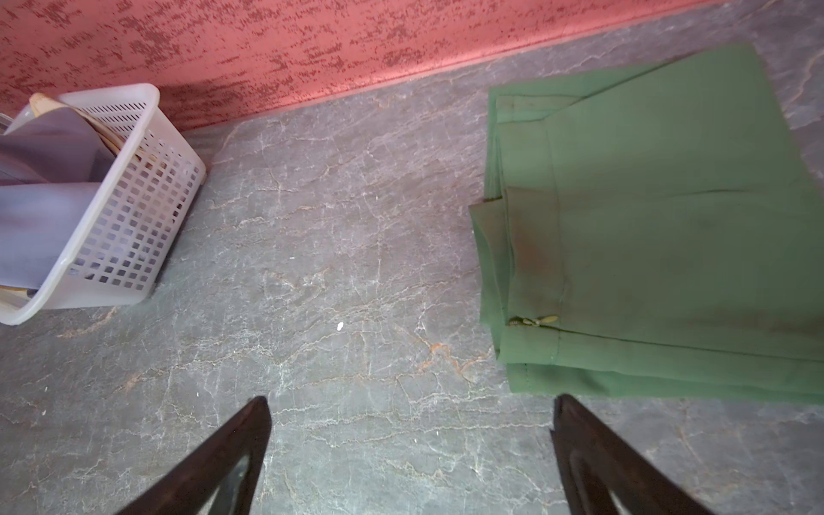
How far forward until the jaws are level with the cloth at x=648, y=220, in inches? 4.9 inches.
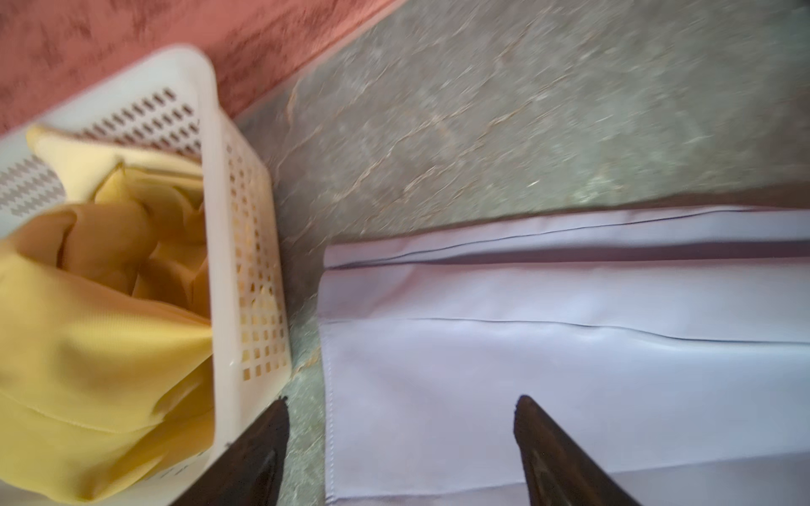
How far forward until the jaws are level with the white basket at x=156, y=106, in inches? 7.1 inches.
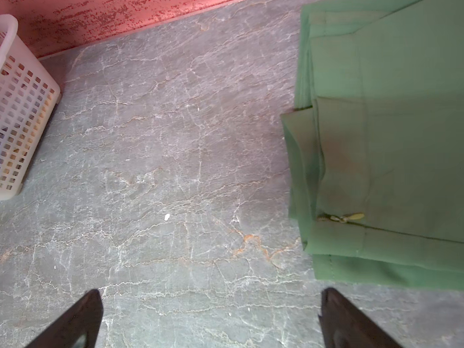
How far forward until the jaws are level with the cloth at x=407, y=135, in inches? 4.1 inches.
